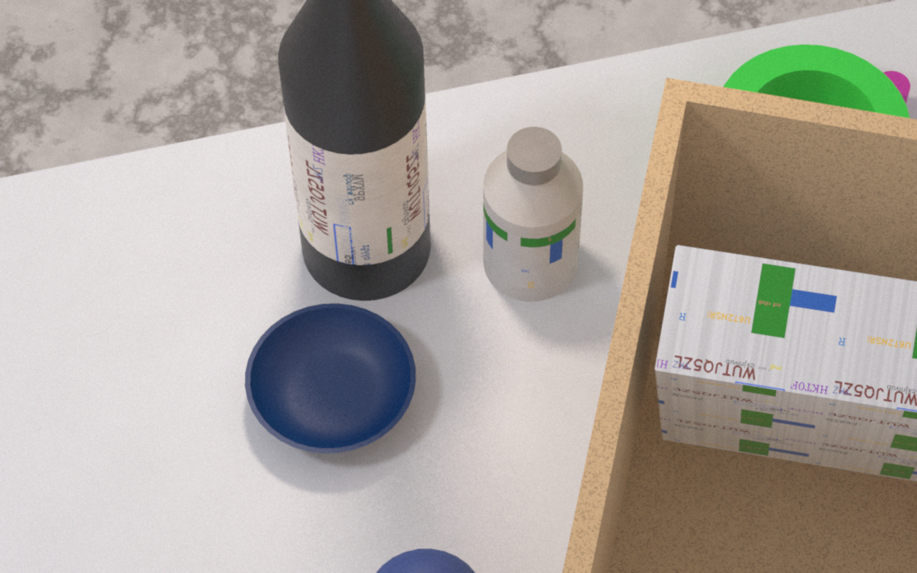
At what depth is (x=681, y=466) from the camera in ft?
4.208

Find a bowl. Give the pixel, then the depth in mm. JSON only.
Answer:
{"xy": [330, 378], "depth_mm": 1312}

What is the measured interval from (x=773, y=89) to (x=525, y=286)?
195 mm

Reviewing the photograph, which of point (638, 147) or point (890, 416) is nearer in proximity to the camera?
point (890, 416)

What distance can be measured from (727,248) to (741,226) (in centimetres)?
2.4

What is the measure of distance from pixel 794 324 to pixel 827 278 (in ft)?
0.088

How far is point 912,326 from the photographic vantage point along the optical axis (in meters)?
1.070

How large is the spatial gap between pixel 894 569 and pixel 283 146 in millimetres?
442

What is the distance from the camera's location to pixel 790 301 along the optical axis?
1079mm

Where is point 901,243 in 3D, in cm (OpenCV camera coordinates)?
(23.2, -2.2, 121.1)

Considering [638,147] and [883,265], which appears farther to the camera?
[638,147]

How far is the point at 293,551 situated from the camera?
1.262 meters

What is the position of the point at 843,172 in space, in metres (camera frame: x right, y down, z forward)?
(0.194, -0.058, 1.168)

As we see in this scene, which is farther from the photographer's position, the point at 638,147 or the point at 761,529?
the point at 638,147

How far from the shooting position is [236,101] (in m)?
2.517

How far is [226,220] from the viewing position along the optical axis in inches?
54.07

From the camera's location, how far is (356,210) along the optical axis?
126.1 cm

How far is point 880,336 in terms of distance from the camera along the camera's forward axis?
3.511 feet
